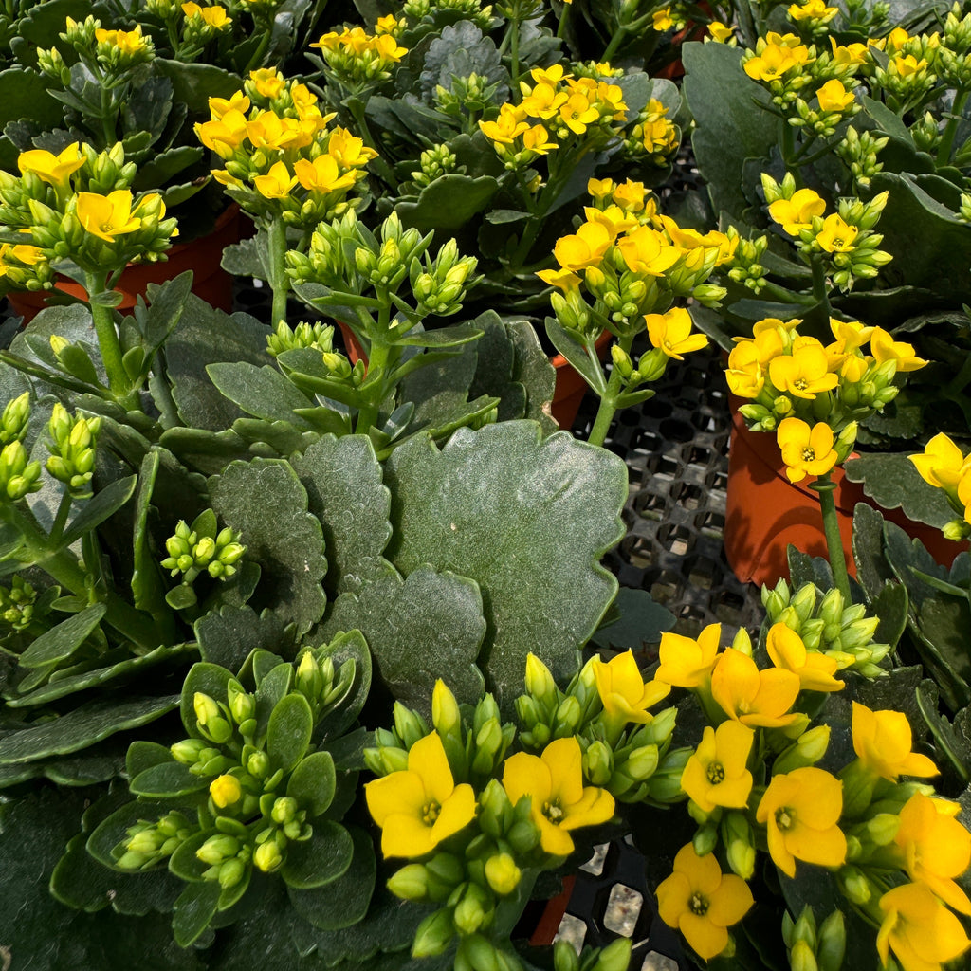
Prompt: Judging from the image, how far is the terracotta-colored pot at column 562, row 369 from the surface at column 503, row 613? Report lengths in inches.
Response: 8.3 in

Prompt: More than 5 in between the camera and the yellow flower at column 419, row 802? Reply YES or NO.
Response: YES

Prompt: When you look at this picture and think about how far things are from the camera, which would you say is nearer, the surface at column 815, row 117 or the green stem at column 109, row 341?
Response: The green stem at column 109, row 341

